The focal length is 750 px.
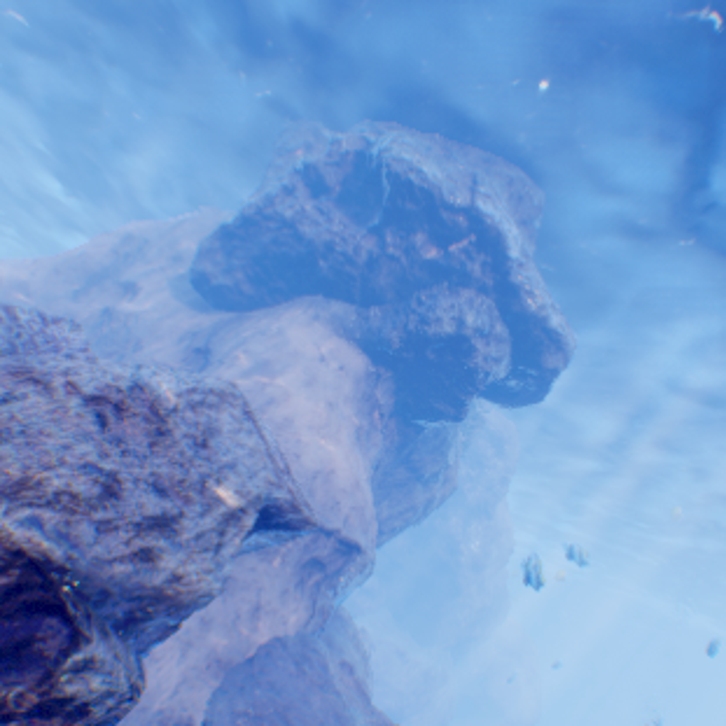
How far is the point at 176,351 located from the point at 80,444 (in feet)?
31.6

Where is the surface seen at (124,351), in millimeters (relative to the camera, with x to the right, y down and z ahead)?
(-4227, -155, 13894)

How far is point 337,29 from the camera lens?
13.3 m

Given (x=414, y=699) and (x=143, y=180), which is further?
(x=414, y=699)

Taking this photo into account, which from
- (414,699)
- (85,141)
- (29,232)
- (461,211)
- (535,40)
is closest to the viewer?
(535,40)

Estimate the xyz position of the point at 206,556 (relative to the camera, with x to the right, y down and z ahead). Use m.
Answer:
(-0.98, 1.25, 4.76)

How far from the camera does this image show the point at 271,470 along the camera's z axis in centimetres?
599

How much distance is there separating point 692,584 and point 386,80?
133 feet

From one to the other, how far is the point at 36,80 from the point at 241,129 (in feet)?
20.3

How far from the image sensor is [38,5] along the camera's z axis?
1690 centimetres

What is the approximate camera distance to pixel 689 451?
23.9m

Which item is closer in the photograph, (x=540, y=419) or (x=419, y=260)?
(x=419, y=260)

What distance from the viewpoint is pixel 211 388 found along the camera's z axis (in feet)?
18.9

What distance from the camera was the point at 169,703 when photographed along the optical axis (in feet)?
27.8

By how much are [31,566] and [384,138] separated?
37.2 feet

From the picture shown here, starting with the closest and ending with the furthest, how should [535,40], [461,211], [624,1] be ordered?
[624,1] < [535,40] < [461,211]

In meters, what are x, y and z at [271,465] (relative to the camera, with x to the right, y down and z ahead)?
(-0.71, 0.85, 6.05)

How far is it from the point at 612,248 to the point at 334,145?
6.11 metres

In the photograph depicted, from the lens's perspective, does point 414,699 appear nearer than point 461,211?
No

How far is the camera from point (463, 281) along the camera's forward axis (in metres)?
12.8

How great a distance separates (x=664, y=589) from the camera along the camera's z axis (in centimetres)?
4933

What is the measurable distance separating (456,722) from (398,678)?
10906 mm

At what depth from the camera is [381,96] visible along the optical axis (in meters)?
14.4
